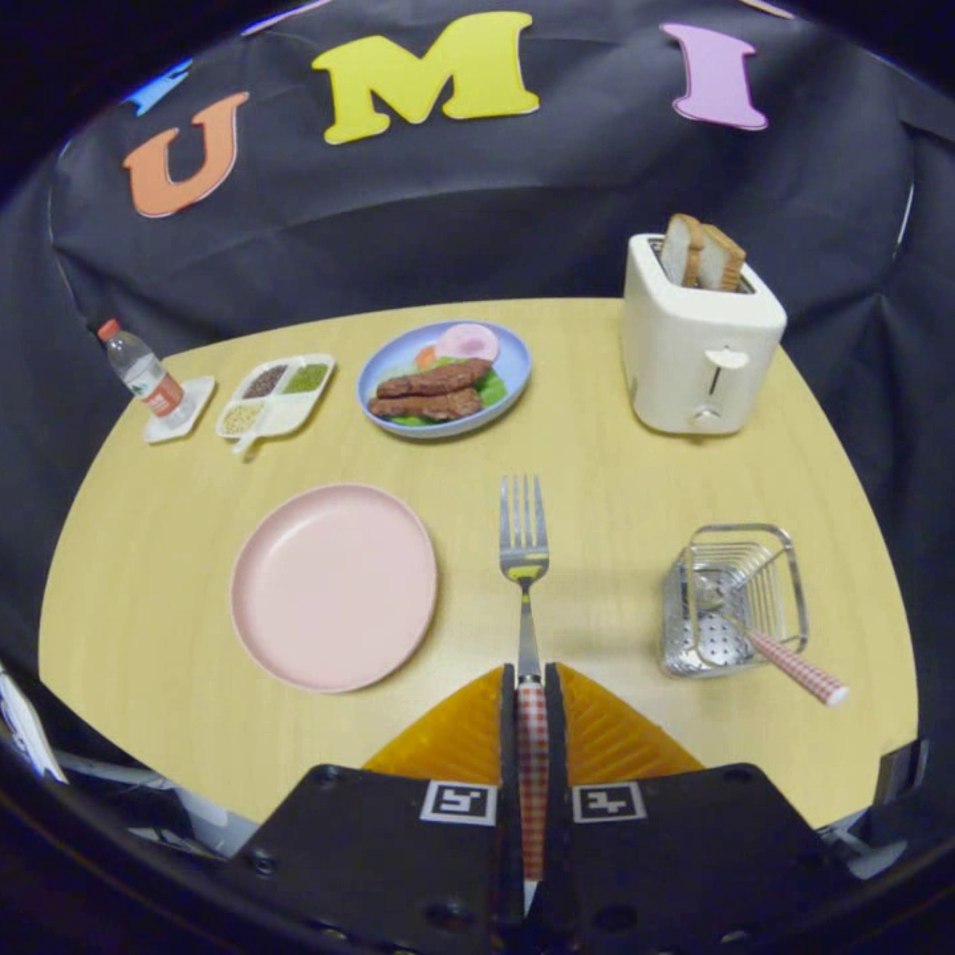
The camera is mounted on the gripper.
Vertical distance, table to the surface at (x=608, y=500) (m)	0.000
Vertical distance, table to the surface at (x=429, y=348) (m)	0.028
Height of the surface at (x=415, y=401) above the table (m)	0.036
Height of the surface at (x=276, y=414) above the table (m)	0.024
